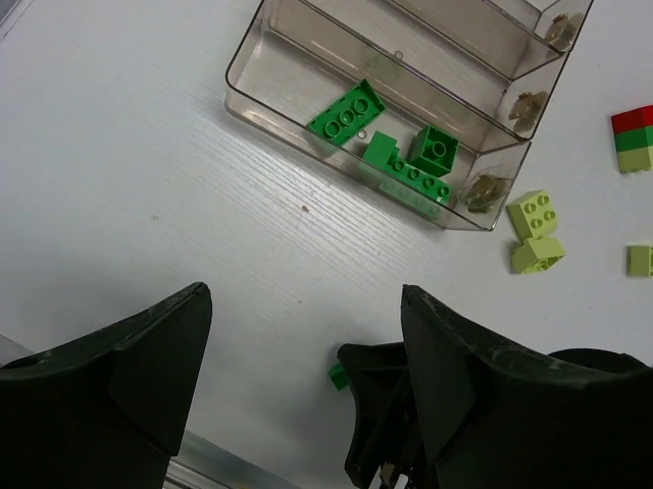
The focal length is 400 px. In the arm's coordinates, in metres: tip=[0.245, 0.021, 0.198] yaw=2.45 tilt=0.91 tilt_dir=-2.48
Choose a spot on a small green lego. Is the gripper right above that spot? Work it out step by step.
Small green lego: pixel (337, 376)
Going straight down, the gripper lands at: (252, 267)
Error right in the image ≈ 0.071 m
Error up in the image ≈ -0.095 m
Image right, in the arm's axes = (cos(yaw), sin(yaw)) = (cos(2.45), sin(2.45)) = (-0.770, 0.638)
Image up, in the arm's axes = (-sin(yaw), cos(yaw)) = (-0.638, -0.770)
Move = error right × image right + error up × image up = 0.071 × (-0.770, 0.638) + (-0.095) × (-0.638, -0.770) = (0.006, 0.118) m
New position = tip + move = (0.245, 0.021) + (0.006, 0.118) = (0.251, 0.139) m
Distance to move = √(0.006² + 0.118²) = 0.118 m
Lined up (within 0.02 m)? 0.118 ≥ 0.02, so no
